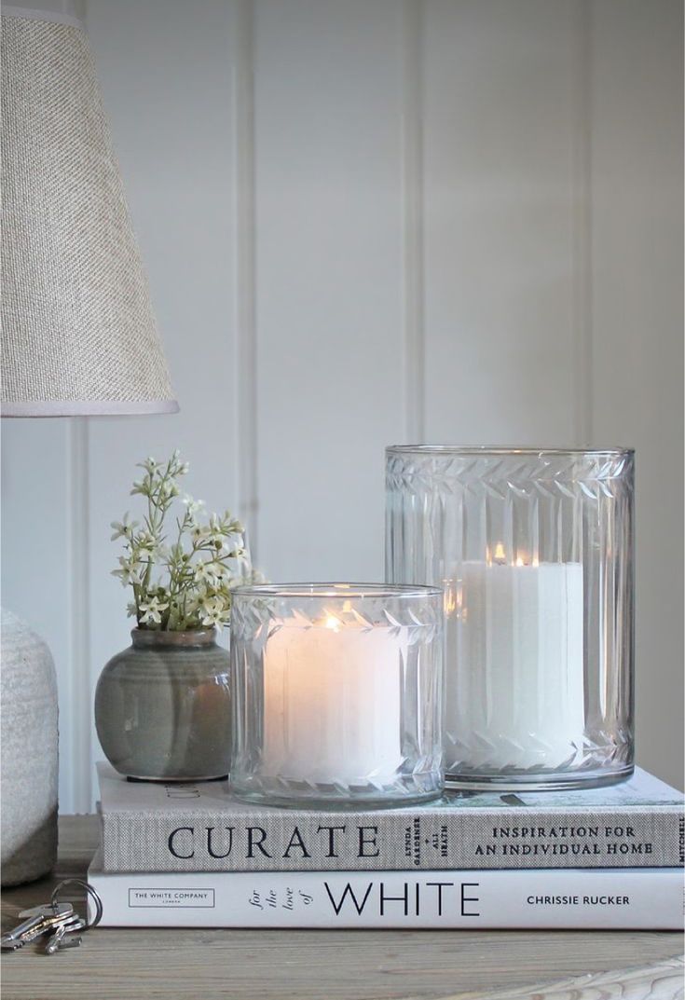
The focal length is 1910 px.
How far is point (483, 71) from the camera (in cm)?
121.8
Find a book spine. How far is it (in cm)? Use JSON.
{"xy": [397, 899], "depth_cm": 91.0}
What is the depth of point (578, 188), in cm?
122.5
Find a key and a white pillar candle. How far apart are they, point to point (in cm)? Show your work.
Key: pixel (35, 928), depth ≈ 89.7 cm
White pillar candle: pixel (514, 665), depth ≈ 96.7 cm
Difference in the image plane ≈ 26.0 cm
Depth difference = 96.7 − 89.7 = 7.0 cm
Straight-line distance = √(difference in the image plane² + depth difference²) = √(26.0² + 7.0²) = 26.9 cm
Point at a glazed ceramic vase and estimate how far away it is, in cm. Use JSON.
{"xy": [167, 707], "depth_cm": 98.8}
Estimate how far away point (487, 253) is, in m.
1.222
